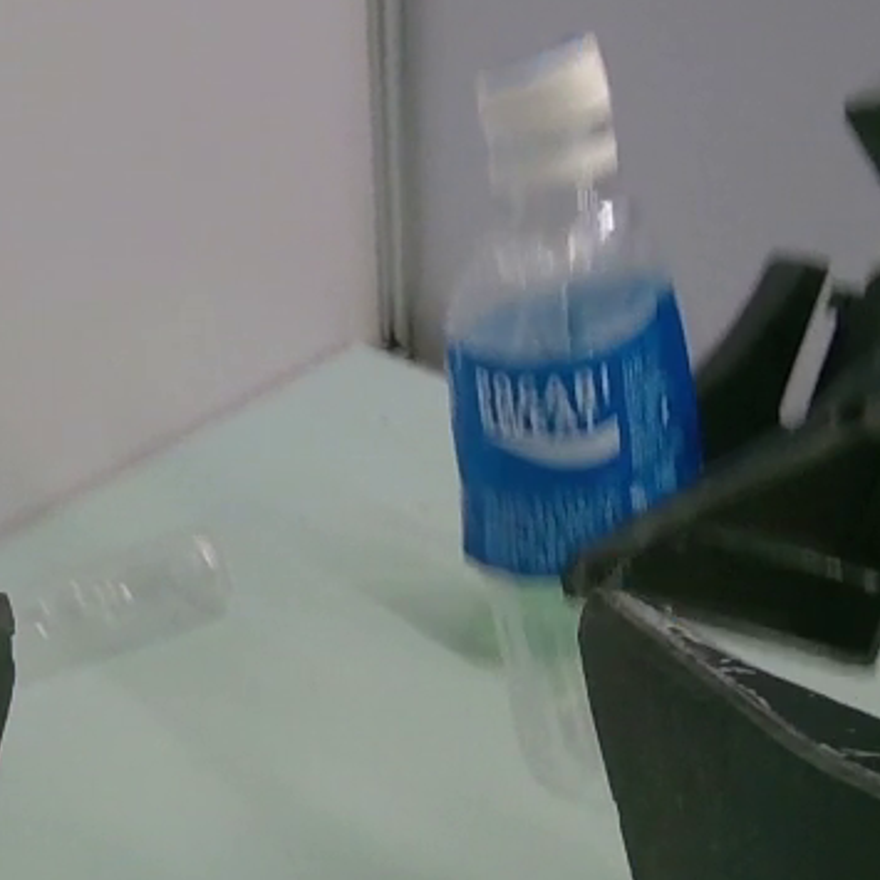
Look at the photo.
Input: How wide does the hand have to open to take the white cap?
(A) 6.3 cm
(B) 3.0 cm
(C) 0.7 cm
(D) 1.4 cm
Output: (B)
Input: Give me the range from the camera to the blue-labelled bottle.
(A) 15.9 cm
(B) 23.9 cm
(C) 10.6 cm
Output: (B)
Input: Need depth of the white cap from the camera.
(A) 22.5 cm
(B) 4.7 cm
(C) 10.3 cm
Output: (A)
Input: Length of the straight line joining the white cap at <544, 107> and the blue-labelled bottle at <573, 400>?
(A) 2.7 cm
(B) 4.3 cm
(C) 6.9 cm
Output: (C)
